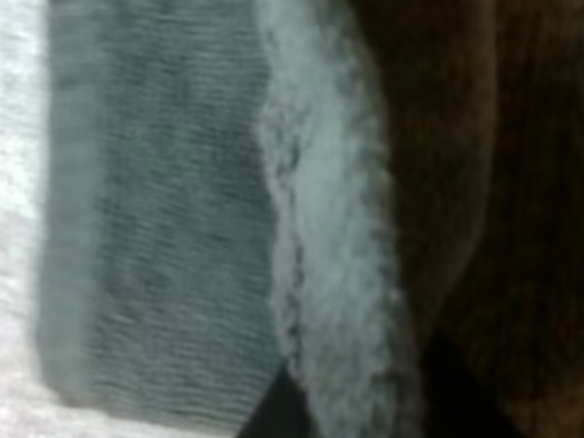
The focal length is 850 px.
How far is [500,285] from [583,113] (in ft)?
0.088

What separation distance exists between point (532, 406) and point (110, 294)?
0.077 metres

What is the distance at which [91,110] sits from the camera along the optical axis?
151 millimetres

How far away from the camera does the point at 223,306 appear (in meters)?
0.148

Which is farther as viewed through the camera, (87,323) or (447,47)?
(87,323)

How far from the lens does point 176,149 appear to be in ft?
0.478

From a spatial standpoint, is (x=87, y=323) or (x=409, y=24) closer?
(x=409, y=24)

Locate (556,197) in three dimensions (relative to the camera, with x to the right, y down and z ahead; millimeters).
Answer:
(37, -3, 118)

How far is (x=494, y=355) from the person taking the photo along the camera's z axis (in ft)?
0.408

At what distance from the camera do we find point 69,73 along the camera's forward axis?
0.152m

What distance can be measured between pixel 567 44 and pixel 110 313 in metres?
0.093

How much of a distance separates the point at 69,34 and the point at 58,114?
0.015 meters

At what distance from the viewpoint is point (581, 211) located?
0.118 m

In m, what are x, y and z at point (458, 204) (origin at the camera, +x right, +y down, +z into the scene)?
(0.022, -0.002, 0.111)

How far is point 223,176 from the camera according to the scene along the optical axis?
143mm

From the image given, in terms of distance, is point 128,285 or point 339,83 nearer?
point 339,83

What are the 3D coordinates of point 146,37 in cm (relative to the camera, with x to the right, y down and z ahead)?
(-2.4, -3.0, 14.3)

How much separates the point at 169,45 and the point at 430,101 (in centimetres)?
5.2

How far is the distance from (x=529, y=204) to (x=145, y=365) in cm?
7.8

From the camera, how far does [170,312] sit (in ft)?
0.501

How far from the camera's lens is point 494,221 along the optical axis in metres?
0.120
